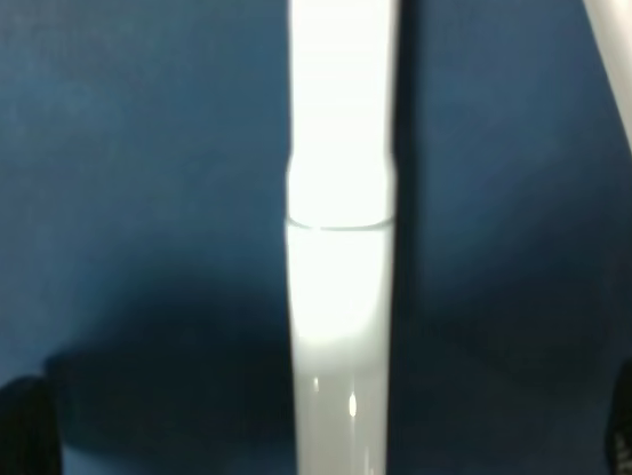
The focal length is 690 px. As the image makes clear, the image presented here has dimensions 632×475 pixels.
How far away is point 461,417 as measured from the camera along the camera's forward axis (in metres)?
0.13

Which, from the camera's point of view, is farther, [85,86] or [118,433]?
[118,433]

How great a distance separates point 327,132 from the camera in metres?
0.10

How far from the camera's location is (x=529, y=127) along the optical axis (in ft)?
0.36

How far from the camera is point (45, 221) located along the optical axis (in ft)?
0.37

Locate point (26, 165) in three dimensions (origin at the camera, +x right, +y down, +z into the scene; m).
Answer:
(-0.045, -0.011, 0.108)

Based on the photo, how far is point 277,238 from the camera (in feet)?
0.38

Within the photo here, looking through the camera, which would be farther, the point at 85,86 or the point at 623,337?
the point at 623,337

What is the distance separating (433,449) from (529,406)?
0.02 meters

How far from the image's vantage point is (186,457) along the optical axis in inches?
5.19

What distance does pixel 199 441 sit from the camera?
0.13 metres

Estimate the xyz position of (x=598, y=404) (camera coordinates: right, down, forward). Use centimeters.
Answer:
(5.2, 3.1, 13.2)

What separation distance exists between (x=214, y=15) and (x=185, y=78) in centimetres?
1.0

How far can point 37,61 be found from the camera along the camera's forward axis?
0.334ft

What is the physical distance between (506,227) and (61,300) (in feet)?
0.25

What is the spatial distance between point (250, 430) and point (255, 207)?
4.5 cm

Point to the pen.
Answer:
(340, 258)
